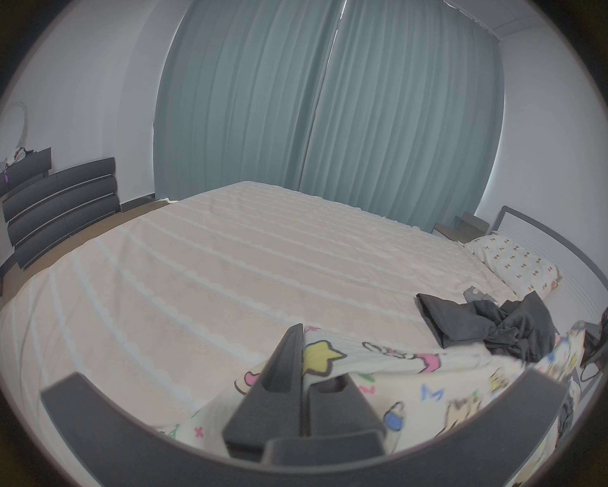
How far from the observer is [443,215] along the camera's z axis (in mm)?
1250

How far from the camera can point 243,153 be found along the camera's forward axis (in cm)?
118.6

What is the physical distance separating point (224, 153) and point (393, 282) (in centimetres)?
149.3

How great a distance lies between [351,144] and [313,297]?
1175 millimetres

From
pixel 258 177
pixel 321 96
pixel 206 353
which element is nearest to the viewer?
pixel 206 353

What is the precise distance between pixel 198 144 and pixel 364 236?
5.180 ft

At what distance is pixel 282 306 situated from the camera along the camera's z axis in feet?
0.814

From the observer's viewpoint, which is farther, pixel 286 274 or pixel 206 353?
pixel 286 274

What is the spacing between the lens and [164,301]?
0.637 ft

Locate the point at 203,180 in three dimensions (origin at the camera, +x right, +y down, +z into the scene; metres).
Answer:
(-0.937, -0.592, 1.342)

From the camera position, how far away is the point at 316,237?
1.608 feet

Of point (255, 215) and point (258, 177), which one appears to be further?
point (258, 177)

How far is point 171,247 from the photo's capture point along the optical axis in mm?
303

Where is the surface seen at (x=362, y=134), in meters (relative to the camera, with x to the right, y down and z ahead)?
(0.431, -0.783, 1.016)

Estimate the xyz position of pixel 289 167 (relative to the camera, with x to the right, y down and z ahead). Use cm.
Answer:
(-9.9, -57.9, 119.4)

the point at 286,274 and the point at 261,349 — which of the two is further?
the point at 286,274

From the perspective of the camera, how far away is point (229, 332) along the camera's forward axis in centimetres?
18.9

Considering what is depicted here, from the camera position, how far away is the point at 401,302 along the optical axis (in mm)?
305

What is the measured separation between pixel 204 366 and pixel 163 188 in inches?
80.92

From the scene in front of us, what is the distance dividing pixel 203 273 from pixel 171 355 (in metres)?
0.153

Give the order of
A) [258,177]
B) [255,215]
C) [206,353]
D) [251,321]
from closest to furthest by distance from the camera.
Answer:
[206,353] → [251,321] → [255,215] → [258,177]

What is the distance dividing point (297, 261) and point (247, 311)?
0.167m

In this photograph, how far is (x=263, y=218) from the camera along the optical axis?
538mm
